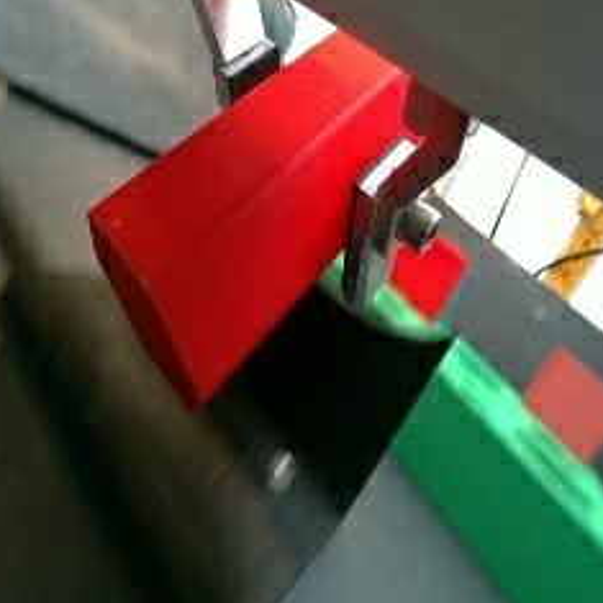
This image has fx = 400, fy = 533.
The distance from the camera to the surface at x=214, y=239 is 3 inches.
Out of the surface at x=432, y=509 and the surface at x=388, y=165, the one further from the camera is the surface at x=432, y=509.
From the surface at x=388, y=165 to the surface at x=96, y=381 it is 4 inches.
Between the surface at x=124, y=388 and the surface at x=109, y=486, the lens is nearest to the surface at x=109, y=486.
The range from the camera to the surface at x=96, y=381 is 5 inches.
